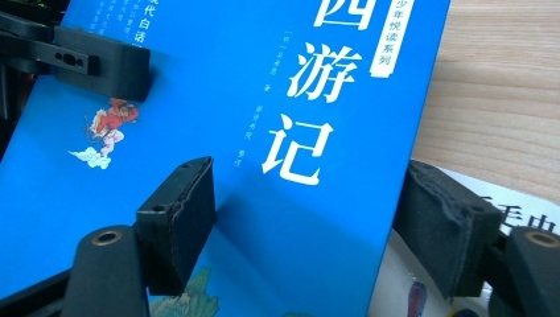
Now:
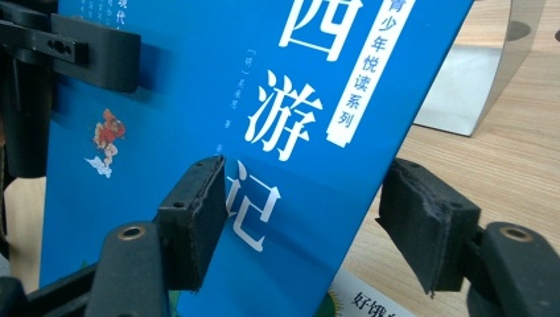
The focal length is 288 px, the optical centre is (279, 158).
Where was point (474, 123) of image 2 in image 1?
out of view
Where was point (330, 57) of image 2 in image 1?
moved
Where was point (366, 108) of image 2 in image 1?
moved
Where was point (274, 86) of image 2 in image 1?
moved
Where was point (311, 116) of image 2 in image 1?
moved
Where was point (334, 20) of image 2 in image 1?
moved
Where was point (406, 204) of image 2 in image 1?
on the gripper
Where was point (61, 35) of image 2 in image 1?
moved
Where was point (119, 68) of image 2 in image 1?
moved
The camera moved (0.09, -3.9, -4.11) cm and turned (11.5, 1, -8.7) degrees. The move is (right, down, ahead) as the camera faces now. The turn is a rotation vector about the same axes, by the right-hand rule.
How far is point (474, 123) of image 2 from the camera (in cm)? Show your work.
Match in image 1: out of view, so can't triangulate
Depth: about 22.7 cm
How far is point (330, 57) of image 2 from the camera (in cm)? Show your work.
Match in image 1: it moved, so can't triangulate
Depth: about 8.2 cm
